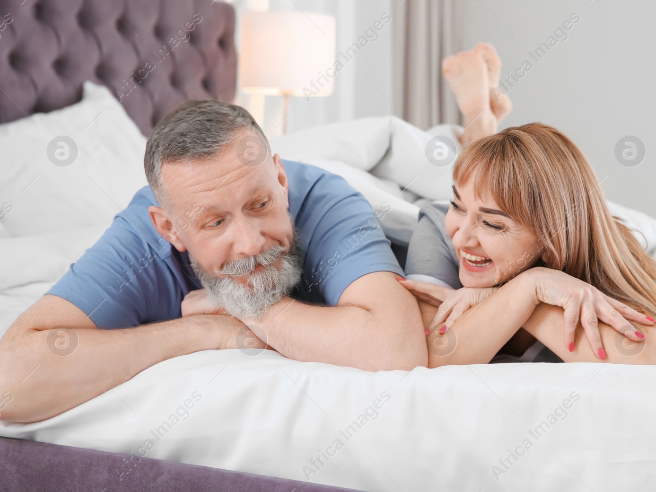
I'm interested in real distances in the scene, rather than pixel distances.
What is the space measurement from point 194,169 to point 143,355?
13.2 inches

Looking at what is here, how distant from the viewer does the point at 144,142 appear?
215 centimetres

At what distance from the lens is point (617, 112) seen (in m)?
2.92

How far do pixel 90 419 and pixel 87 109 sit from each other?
4.59 ft

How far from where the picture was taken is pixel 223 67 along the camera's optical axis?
2704 millimetres

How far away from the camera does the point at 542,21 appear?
3.04 meters

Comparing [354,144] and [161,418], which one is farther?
[354,144]

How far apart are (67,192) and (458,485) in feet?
4.91

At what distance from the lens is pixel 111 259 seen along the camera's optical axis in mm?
1142

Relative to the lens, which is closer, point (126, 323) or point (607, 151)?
point (126, 323)

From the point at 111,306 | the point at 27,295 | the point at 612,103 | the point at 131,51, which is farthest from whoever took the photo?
the point at 612,103

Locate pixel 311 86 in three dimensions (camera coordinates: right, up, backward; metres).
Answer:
(-0.08, 0.78, -2.87)

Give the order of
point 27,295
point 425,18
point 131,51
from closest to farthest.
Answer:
point 27,295 < point 131,51 < point 425,18

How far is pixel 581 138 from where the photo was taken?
3.02m

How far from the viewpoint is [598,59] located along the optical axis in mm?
2899

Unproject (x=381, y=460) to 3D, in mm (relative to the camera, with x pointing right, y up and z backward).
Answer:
(75, -300, -815)

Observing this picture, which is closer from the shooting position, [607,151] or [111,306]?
[111,306]

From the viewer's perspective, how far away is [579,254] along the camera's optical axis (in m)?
1.03

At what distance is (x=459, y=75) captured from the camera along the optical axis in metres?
2.47

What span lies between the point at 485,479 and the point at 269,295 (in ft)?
1.67

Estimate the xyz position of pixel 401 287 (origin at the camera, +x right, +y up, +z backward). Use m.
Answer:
(0.14, -0.08, -1.08)

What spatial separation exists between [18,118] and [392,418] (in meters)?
1.76

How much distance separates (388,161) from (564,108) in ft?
5.20
